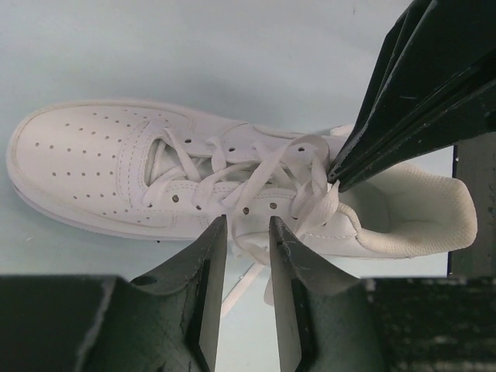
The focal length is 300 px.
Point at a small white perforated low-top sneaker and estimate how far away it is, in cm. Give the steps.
Position in the image: (138, 170)
Opposite edges: (7, 153), (475, 221)
Size in the image = √((475 - 7)² + (221 - 153)²) = 473 px
Real size ≈ 27.0 cm
Distance from the camera = focal length · real size / size in the image = 300 · 27.0 / 473 = 17.1 cm
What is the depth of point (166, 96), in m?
0.243
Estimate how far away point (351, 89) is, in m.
0.313
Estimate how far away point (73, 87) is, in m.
0.218
